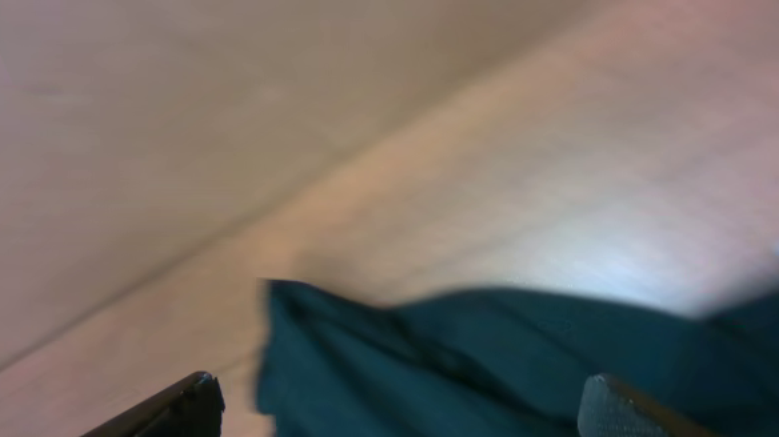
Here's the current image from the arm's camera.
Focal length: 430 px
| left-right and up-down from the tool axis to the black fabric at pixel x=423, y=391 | 2 cm right, 18 cm down |
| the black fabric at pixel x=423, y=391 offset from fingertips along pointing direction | 19 cm |
